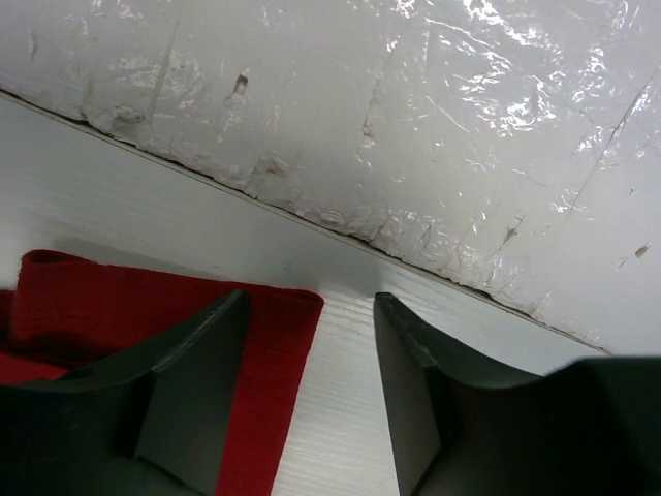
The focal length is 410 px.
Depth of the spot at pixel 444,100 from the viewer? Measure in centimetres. I'd estimate 12.5 cm.
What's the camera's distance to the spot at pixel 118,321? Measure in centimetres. Roughly 14.0 cm from the viewpoint.
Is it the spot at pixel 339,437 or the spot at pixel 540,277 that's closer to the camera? Going with the spot at pixel 540,277.
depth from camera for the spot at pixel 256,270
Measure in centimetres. Around 14.5 cm.
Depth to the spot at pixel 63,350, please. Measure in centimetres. Looks like 13.9 cm.
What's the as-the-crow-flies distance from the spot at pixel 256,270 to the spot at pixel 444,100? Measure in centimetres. Approximately 8.4 cm.
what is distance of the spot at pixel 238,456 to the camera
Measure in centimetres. Its depth is about 17.3 cm.
